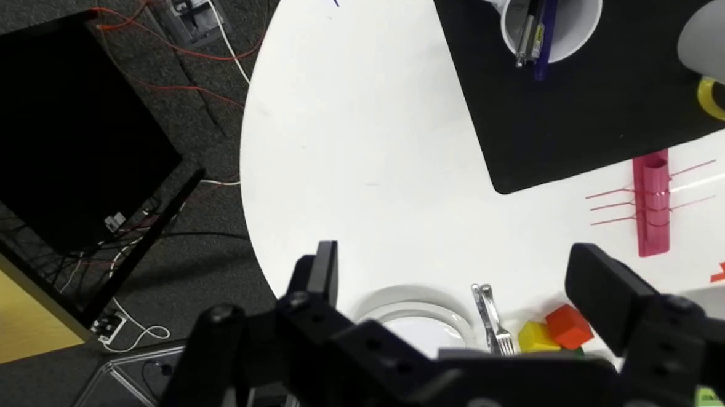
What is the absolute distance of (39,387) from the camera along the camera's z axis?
2364 mm

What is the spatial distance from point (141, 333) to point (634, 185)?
214.2 cm

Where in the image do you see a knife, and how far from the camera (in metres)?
[484,318], 0.769 metres

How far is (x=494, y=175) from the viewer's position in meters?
0.598

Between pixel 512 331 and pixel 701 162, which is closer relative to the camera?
pixel 701 162

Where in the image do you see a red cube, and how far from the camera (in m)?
(568, 325), 0.707 m

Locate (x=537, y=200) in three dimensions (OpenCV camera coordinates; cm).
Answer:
(25.8, -0.5, 61.7)

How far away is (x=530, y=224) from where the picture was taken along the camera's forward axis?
2.108 ft

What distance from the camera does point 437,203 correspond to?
63.3 cm

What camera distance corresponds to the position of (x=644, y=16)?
46.8 cm

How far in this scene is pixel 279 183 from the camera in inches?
24.97

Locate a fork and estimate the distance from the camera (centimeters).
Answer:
(505,341), 79.5 centimeters

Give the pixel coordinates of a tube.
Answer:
(656,195)

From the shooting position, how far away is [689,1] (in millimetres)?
455

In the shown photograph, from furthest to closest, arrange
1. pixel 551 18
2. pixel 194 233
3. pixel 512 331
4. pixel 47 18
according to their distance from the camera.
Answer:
pixel 194 233, pixel 47 18, pixel 512 331, pixel 551 18

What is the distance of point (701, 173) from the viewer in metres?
0.574

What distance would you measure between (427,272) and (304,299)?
24.48 inches

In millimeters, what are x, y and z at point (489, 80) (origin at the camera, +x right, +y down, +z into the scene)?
(158, -153, 521)

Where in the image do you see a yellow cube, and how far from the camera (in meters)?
[535,337], 0.741 meters

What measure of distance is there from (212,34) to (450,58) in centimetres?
94.9

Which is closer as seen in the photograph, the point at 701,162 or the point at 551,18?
the point at 551,18

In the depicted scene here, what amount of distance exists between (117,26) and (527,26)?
4.056 feet

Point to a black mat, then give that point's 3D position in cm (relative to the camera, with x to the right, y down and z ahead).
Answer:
(528, 144), at (22.5, -7.9, 56.5)
